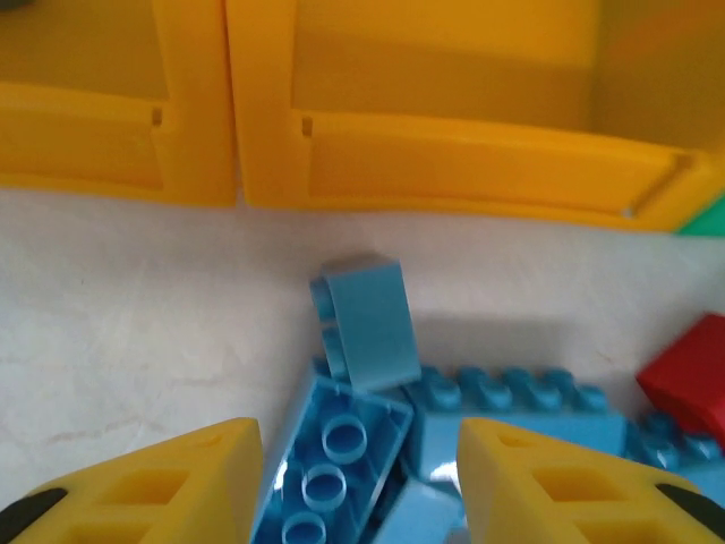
Find the depth of the blue brick at (360, 303). No need to be exact.
=> The camera is separated from the blue brick at (360, 303) by 12 cm.
Is the breadth of the blue brick at (360, 303) smaller than 1.2 cm?
=> No.
